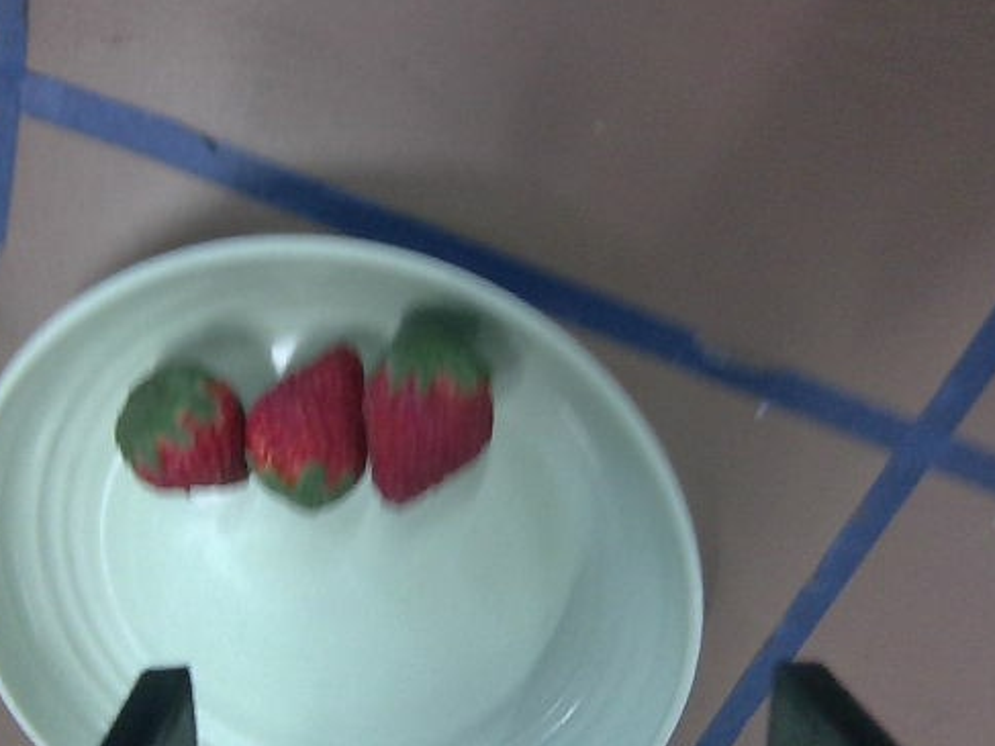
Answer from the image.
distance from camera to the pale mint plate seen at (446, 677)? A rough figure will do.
27 cm
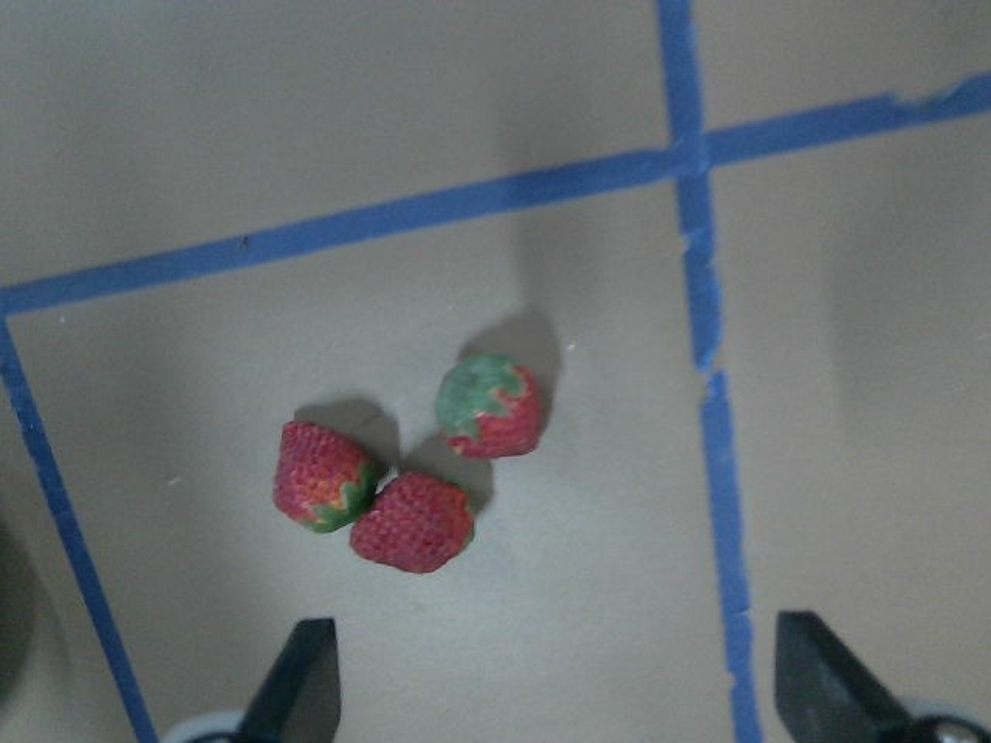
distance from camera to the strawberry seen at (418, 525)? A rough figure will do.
22 cm
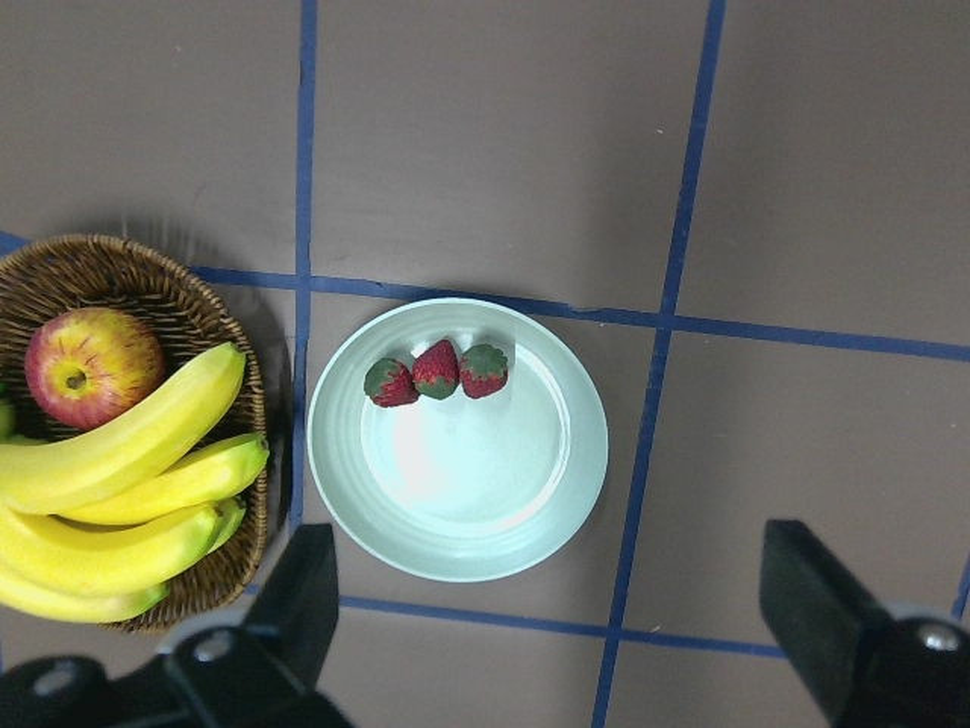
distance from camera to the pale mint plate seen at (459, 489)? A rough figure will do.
49 cm
